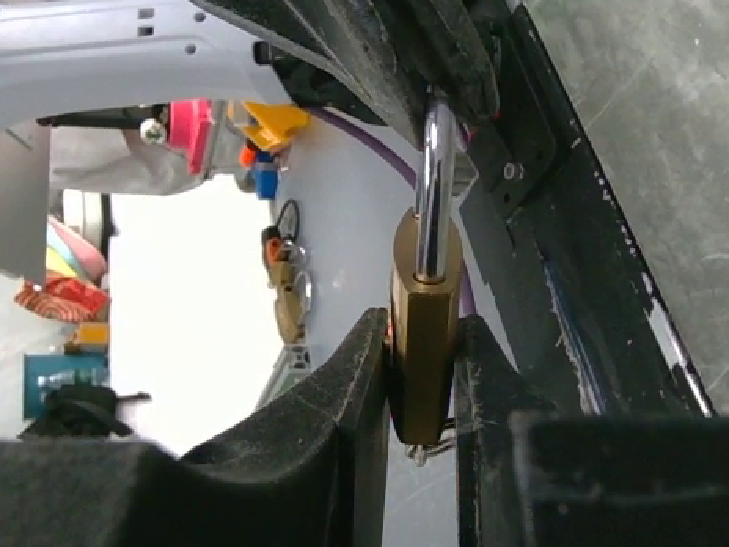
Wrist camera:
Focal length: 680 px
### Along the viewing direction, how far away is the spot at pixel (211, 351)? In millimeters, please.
Approximately 2091mm.

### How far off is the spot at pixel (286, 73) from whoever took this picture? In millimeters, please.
Approximately 372mm.

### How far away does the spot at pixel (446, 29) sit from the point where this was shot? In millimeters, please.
Approximately 105mm.

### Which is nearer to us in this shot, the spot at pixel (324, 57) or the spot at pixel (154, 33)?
The spot at pixel (324, 57).

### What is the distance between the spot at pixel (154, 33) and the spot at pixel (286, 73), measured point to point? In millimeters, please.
Approximately 74mm.

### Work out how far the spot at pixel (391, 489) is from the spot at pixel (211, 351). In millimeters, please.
Approximately 1572mm.

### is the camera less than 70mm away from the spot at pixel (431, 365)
No.

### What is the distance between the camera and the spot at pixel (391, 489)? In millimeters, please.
Approximately 590mm.

